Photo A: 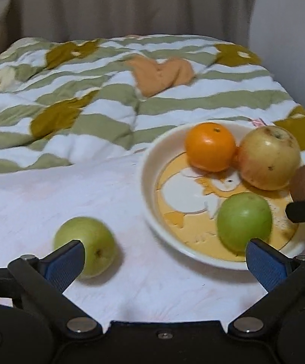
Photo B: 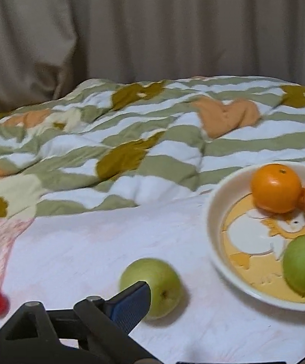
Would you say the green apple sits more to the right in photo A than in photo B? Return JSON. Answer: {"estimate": "no"}
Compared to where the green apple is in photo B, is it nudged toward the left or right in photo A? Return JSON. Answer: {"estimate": "left"}
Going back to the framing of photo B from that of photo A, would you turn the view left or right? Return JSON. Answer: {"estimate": "left"}
